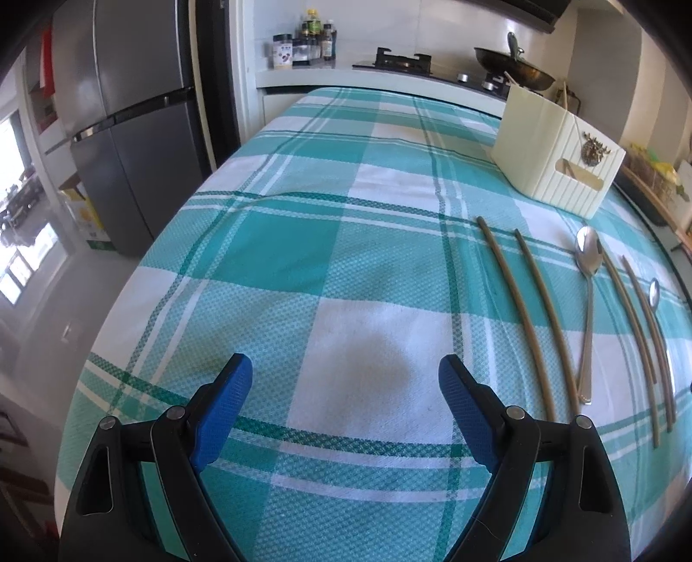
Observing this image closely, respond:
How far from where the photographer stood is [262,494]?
0.084m

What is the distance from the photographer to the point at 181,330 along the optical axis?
0.131m

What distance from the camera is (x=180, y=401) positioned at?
10.6 centimetres

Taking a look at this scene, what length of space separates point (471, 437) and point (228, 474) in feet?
0.331

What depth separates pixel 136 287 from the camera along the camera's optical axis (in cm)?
14.7

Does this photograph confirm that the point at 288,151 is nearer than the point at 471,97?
Yes

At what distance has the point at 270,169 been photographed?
0.246m

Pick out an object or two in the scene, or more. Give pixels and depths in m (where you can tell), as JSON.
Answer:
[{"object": "teal plaid tablecloth", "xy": [268, 242], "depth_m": 0.179}, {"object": "grey fridge", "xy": [129, 125]}, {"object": "holder", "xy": [558, 164], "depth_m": 0.209}, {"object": "spoon", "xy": [587, 255]}]

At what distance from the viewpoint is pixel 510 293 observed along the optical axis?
16.1 centimetres

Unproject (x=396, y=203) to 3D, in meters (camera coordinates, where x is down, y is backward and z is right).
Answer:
(-0.069, -0.214, 0.044)

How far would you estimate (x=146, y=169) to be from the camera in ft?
2.308

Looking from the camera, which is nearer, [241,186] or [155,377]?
[155,377]

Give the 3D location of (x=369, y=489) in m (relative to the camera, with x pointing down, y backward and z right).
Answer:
(0.086, -0.089, 0.011)

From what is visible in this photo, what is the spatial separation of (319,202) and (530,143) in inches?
10.03

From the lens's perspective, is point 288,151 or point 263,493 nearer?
point 263,493

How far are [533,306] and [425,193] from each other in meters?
0.139

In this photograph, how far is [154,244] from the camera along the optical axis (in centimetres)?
17.4

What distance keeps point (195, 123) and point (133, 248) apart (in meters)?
0.880
